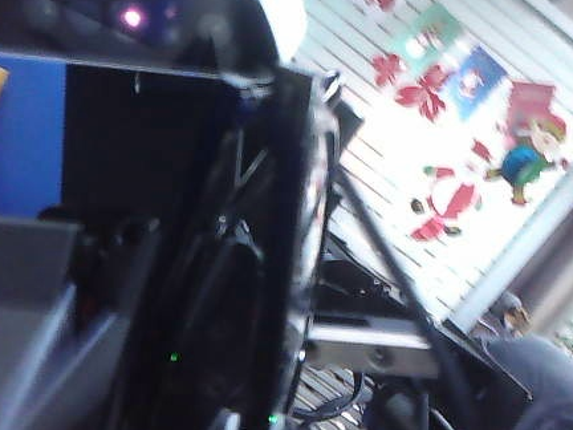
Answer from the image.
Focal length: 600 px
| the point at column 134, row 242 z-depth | 152 millimeters |
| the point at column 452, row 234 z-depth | 2091 millimeters |
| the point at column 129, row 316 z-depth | 128 millimeters |
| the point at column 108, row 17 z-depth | 144 millimeters |
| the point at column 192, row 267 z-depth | 145 millimeters |
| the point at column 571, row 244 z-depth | 3721 millimeters |
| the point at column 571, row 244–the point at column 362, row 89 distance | 2326 millimeters |
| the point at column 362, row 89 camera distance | 2066 millimeters |
